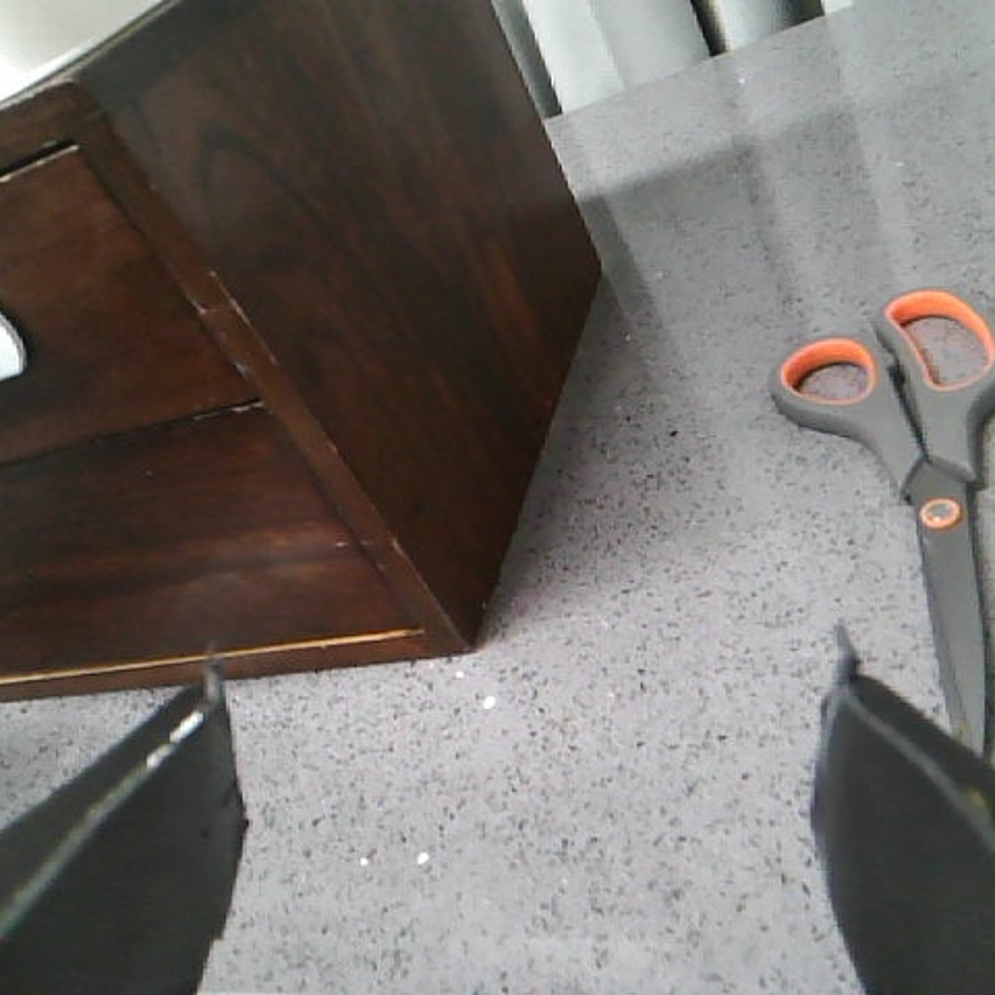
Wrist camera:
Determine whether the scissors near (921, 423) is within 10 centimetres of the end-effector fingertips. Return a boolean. false
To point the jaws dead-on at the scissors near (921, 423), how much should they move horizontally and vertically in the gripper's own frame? right 13.0 centimetres, then down 2.9 centimetres
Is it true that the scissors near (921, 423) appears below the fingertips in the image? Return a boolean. false
